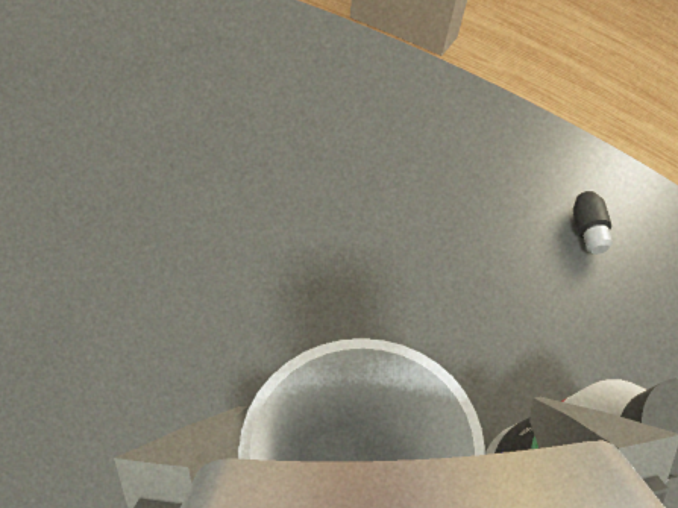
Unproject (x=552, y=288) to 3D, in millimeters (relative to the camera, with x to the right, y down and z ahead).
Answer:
(122, 21, 267)

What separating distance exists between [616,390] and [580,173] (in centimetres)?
20.6

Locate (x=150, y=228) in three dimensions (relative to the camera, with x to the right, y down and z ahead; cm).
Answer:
(-10.8, -1.4, 27.1)

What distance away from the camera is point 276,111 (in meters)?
0.321

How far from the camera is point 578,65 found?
5.449ft

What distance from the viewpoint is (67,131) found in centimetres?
30.4

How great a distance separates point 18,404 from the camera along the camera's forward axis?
215 millimetres

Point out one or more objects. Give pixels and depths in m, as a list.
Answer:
- cup (360, 408): 0.191 m
- plug (593, 222): 0.269 m

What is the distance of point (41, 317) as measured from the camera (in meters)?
0.239

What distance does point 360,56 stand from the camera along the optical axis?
0.354 meters

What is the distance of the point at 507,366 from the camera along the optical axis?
244 mm

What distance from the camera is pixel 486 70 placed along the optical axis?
1591 millimetres
